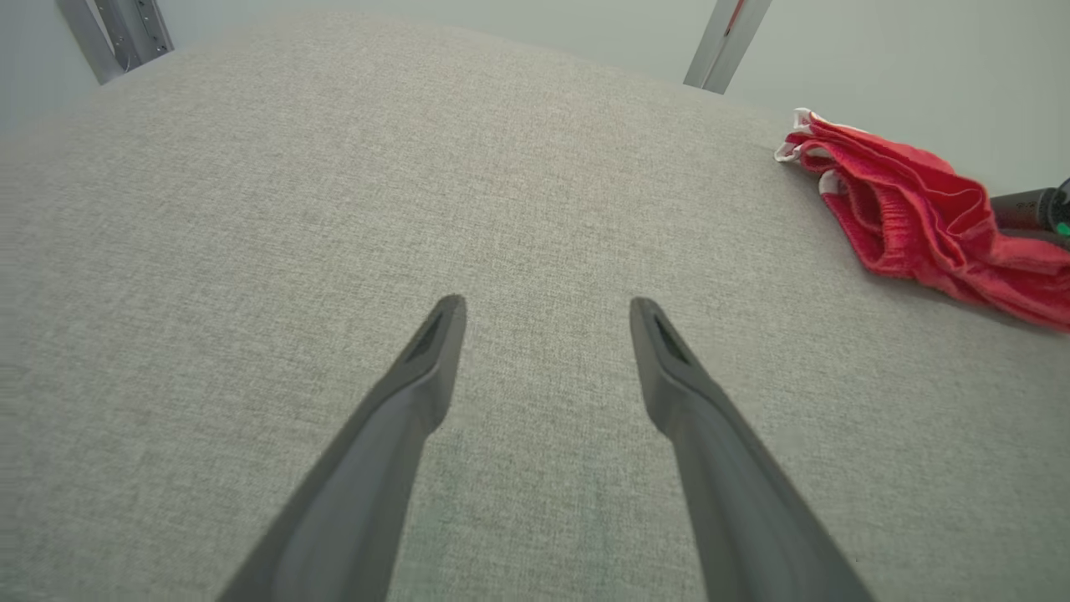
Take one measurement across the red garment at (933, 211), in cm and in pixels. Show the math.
Real size ≈ 6.0 cm
Endpoints: (910, 278), (949, 166)
Size in the image = √((949 - 910)² + (278 - 166)²) = 119 px
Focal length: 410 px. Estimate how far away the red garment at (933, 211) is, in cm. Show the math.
Distance = focal length · real size / size in the image = 410 · 6.0 / 119 = 20.7 cm
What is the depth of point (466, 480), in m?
0.138
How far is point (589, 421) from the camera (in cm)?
15.4
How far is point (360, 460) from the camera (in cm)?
6.3
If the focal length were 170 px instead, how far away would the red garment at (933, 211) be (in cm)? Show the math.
Distance = focal length · real size / size in the image = 170 · 6.0 / 119 = 8.6 cm
